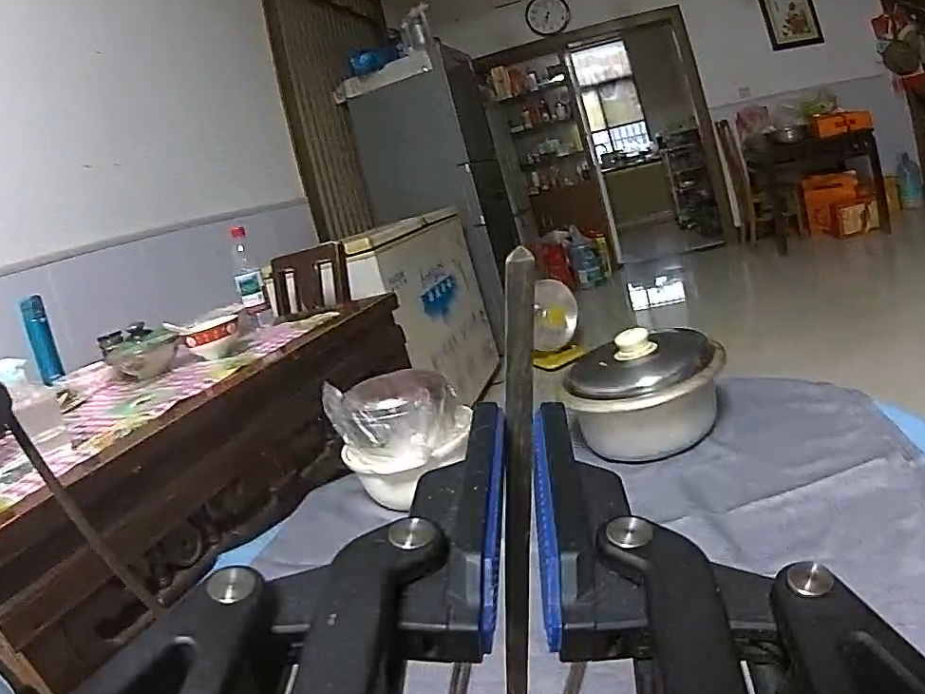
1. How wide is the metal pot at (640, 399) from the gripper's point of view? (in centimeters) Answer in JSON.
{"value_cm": 18.7}
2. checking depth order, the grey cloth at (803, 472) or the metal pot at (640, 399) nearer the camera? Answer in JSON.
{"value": "grey cloth"}
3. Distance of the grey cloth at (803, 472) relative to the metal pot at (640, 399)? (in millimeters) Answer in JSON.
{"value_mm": 204}
